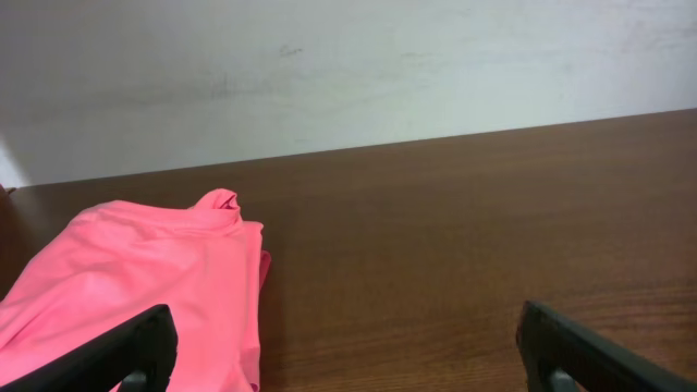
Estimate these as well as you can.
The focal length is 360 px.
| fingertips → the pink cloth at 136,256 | 255 mm. |
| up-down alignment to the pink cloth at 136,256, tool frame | Down 96 mm. |
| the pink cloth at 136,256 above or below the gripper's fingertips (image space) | Above. |
